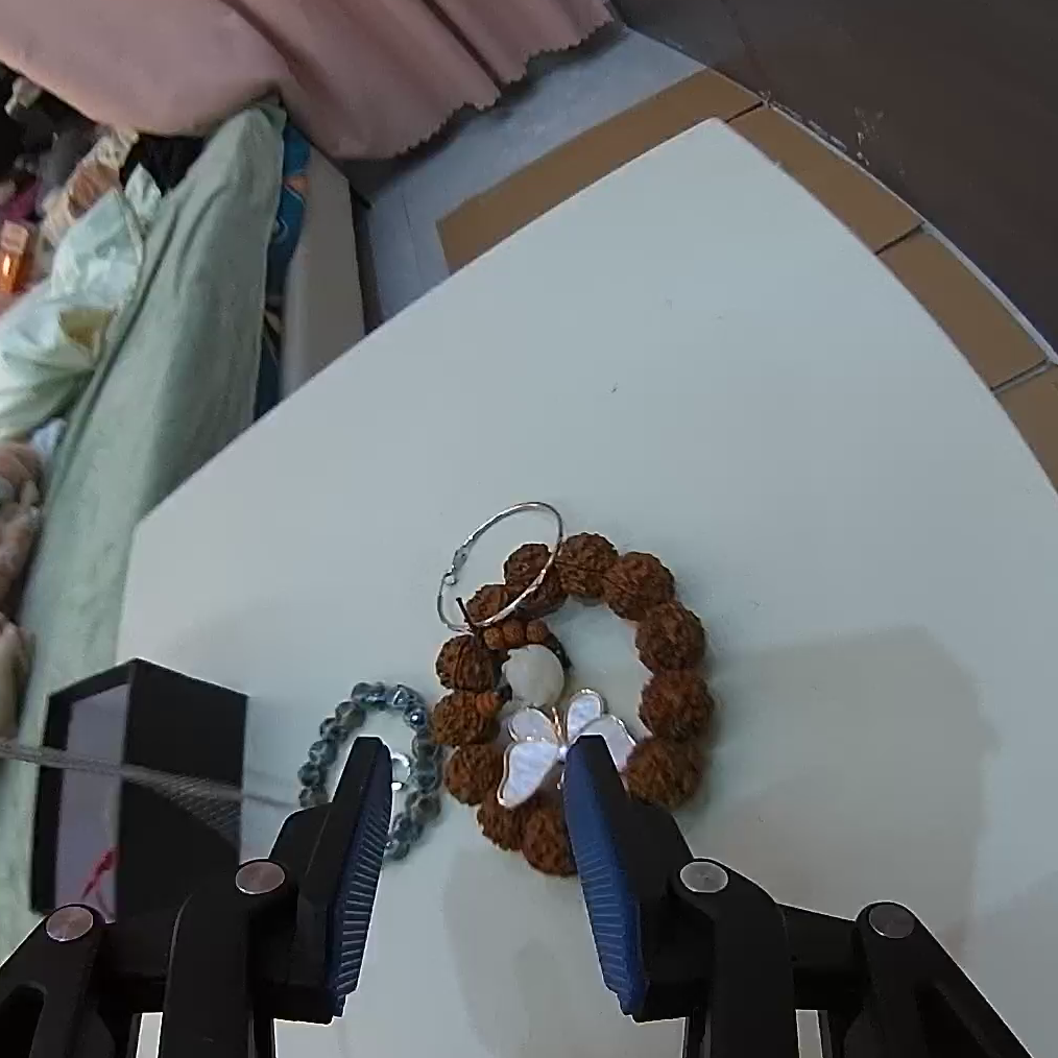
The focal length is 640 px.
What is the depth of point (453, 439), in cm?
24.5
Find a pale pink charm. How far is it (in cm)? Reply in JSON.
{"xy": [538, 749], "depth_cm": 17.0}
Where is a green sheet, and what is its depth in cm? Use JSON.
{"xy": [173, 386], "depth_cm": 53.8}
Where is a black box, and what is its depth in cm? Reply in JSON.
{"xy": [138, 712], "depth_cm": 22.1}
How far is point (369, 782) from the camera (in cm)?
10.4
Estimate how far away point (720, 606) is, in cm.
16.0
